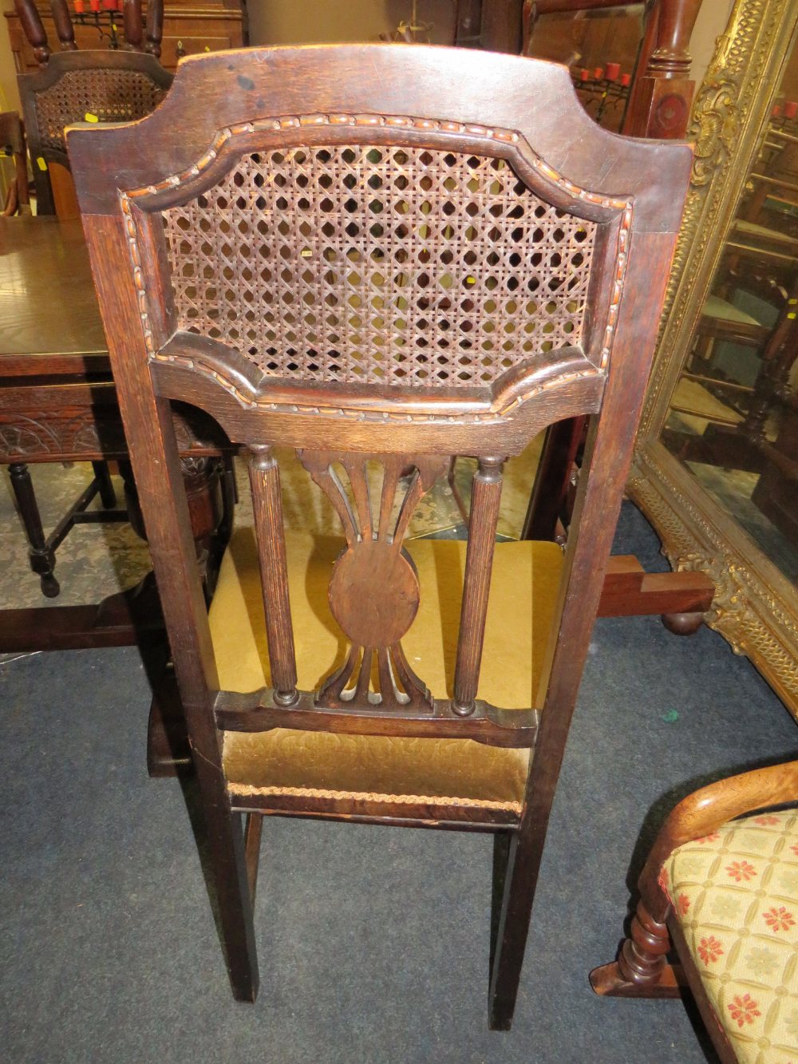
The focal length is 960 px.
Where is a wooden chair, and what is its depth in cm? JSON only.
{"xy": [381, 373], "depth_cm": 86.4}
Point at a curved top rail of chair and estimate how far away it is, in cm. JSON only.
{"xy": [383, 95], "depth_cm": 72.4}
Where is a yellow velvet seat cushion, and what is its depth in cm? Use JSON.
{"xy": [424, 657], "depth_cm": 124.2}
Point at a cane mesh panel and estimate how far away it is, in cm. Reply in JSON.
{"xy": [380, 266], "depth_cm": 81.0}
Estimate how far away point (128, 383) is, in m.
0.865
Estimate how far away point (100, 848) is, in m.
1.654
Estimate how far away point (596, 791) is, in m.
1.779
